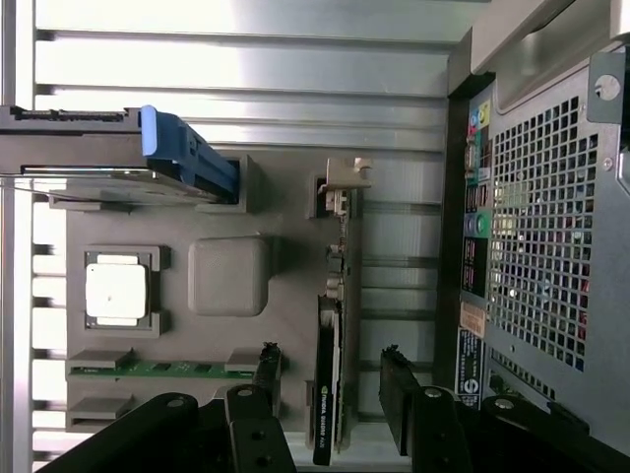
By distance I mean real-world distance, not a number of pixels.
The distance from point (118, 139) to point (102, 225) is 176 mm.
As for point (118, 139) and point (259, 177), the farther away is point (259, 177).
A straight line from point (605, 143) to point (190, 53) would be 268 mm long.
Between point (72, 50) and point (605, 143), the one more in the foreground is point (605, 143).
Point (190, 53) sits 287 mm from the camera.
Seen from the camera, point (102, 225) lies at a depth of 284 mm.
